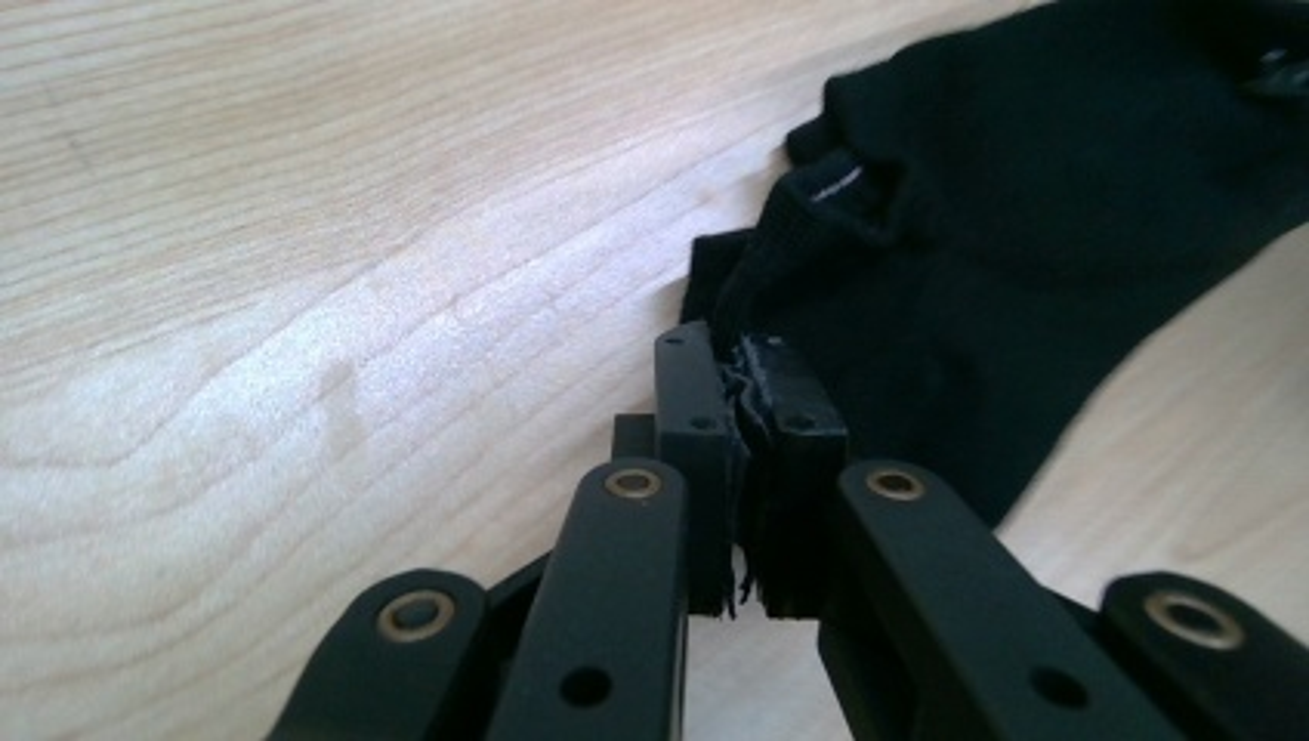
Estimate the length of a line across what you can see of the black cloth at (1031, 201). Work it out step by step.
Real size ≈ 8.2 cm
Opposite edges: (893, 60), (1152, 325)
Apparent size = √((1152 - 893)² + (325 - 60)²) = 371 px
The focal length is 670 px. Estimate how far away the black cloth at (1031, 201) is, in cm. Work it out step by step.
Depth = focal length · real size / apparent size = 670 · 8.2 / 371 = 14.8 cm
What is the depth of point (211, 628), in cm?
10.1
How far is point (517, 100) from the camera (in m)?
0.13
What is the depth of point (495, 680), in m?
0.06
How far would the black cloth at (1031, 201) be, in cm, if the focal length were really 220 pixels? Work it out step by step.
Depth = focal length · real size / apparent size = 220 · 8.2 / 371 = 4.9 cm
